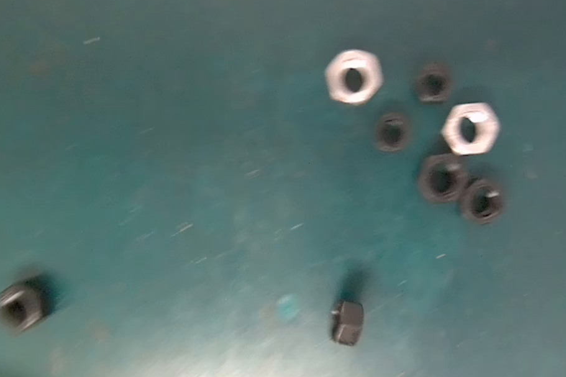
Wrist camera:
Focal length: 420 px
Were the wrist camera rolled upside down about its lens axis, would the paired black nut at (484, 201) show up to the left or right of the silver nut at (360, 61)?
Left.

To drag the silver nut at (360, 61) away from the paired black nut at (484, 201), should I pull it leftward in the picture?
Yes.

